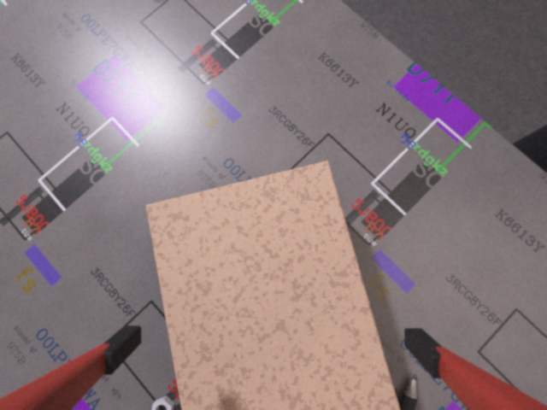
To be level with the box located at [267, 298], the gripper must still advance 5.1 cm.
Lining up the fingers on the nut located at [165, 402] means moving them 7.2 cm to the left and 8.5 cm down.
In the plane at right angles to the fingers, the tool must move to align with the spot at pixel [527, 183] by 19.0 cm to the right and 6.3 cm up.
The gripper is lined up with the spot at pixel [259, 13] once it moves 1.3 cm to the left and 20.9 cm up.
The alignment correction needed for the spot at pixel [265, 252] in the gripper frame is 0.4 cm to the left and 2.2 cm up.
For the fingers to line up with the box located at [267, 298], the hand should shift 0.3 cm to the left.
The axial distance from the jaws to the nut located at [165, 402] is 9.9 cm.
